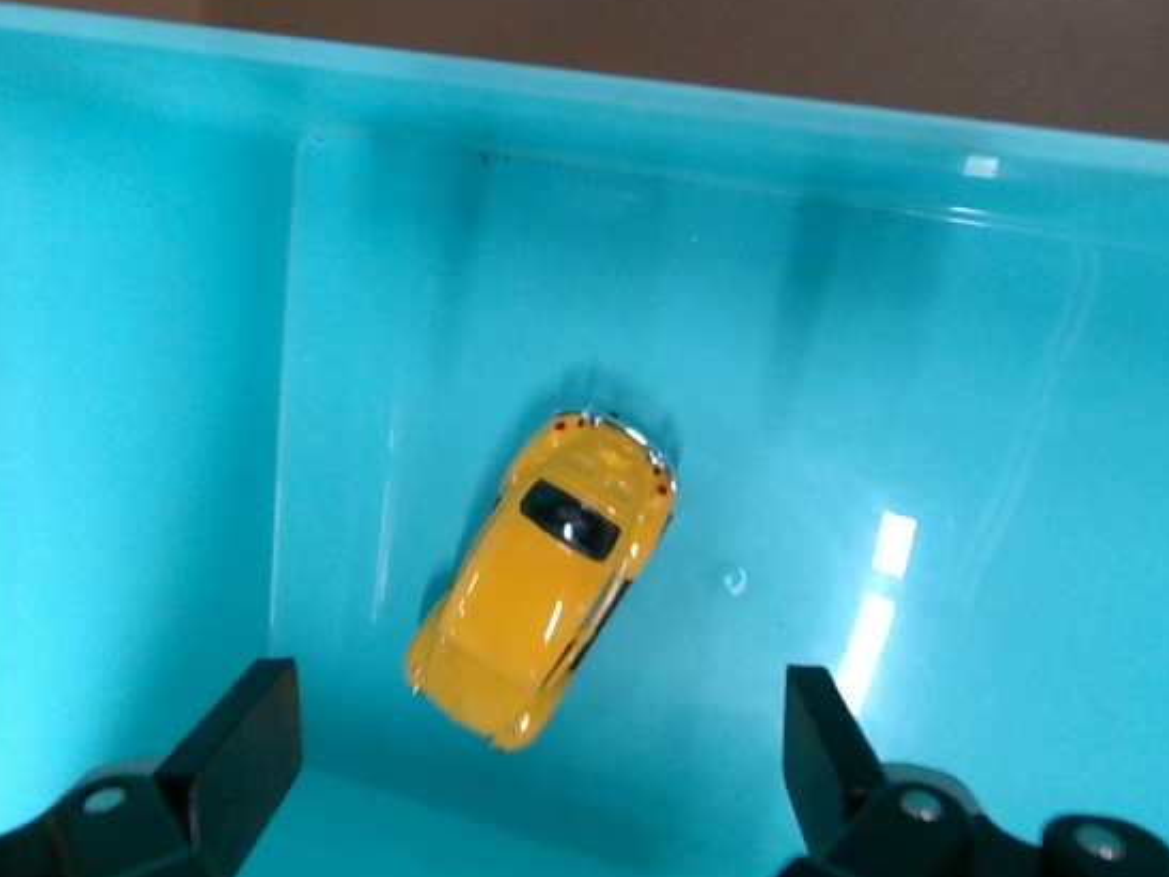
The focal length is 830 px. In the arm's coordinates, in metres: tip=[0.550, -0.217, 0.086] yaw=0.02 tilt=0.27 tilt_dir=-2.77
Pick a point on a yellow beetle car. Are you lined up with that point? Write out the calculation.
Yellow beetle car: at (550, 578)
Where the gripper would land: (610, 572)
Error right in the image: about -0.015 m
Error up in the image: about -0.002 m
Image right, in the arm's axes = (cos(yaw), sin(yaw)) = (cos(0.02), sin(0.02)) = (1.000, 0.020)
Image up, in the arm's axes = (-sin(yaw), cos(yaw)) = (-0.020, 1.000)
Move = error right * image right + error up * image up = -0.015 * (1.000, 0.020) + (-0.002) * (-0.020, 1.000) = (-0.015, -0.002) m
Goal = tip + move = (0.550, -0.217) + (-0.015, -0.002) = (0.535, -0.219) m
Distance to move = sqrt((-0.015)^2 + (-0.002)^2) = 0.015 m
Lined up (within 0.02 m)? 0.015 < 0.02, so yes
